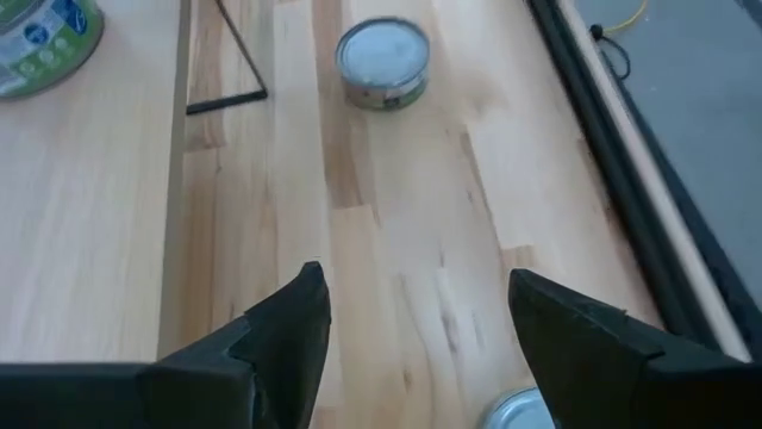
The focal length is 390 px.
**Question:** Would shoving the lid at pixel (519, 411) rightward bring it closer to the middle of the picture?
**Answer:** No

**Question:** If the gripper pushed the lid sideways away from itself, which way would the lid slide, right or left, from the camera's view?
**Answer:** Right

